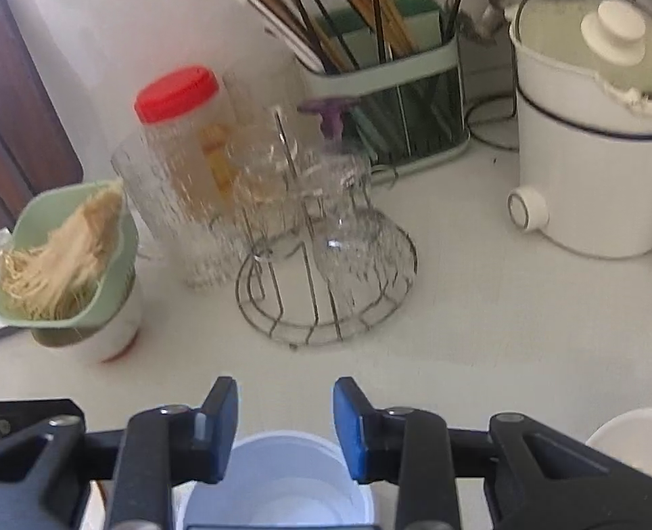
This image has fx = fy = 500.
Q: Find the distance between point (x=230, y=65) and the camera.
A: 0.499 metres
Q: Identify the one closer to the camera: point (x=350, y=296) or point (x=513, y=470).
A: point (x=513, y=470)
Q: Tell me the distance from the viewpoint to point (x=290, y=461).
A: 0.312 metres
